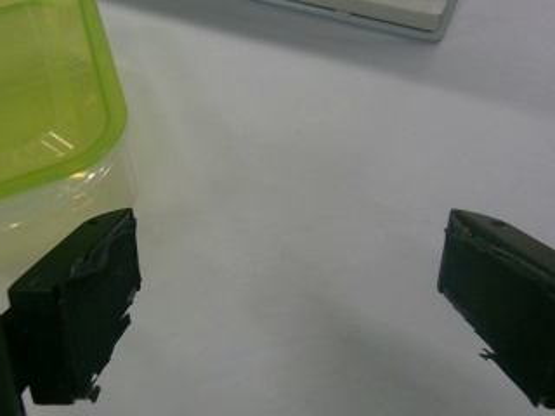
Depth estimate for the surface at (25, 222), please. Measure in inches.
6.5 in or so.

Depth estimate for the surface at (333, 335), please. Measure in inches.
5.4 in or so.

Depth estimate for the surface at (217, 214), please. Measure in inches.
6.5 in or so.

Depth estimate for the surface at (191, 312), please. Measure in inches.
5.6 in or so.

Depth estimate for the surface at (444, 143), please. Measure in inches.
7.2 in or so.

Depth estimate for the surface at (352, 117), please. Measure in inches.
7.6 in or so.

